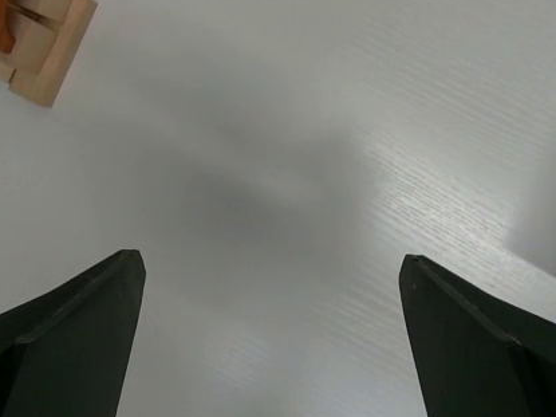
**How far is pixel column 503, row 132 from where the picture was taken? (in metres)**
0.315 metres.

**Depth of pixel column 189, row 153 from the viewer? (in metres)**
0.335 metres.

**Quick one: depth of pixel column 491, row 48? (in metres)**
0.312 metres.

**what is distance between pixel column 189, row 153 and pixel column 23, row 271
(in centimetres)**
14.0 centimetres.

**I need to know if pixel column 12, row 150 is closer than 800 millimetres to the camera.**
Yes.

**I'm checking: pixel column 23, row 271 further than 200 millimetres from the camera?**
Yes.

